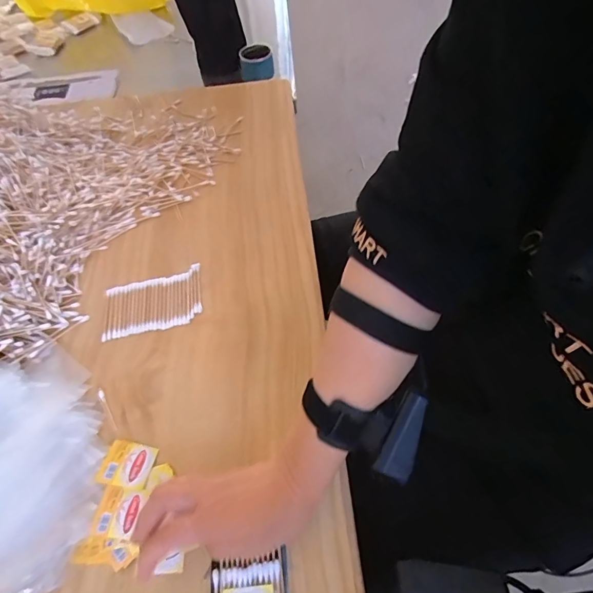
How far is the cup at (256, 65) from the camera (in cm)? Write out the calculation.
Endpoints: (256, 44), (256, 81)
Actual span ≈ 7.4 cm
Apparent span = 81 - 44 = 37 px
Focal length ≈ 410 px
Depth = focal length * actual span / apparent span = 410 * 7.4 / 37 = 82.0 cm
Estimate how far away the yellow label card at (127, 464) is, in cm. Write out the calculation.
Endpoints: (133, 441), (118, 487)
Actual span ≈ 4.4 cm
Apparent span = sqrt((133 - 118)^2 + (487 - 441)^2) = 48 px
Depth = focal length * actual span / apparent span = 410 * 4.4 / 48 = 37.6 cm
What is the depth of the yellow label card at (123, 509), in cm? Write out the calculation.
Endpoints: (91, 532), (147, 492)
Actual span ≈ 6.0 cm
Apparent span = sqrt((147 - 91)^2 + (532 - 492)^2) = 69 px
Depth = focal length * actual span / apparent span = 410 * 6.0 / 69 = 35.7 cm
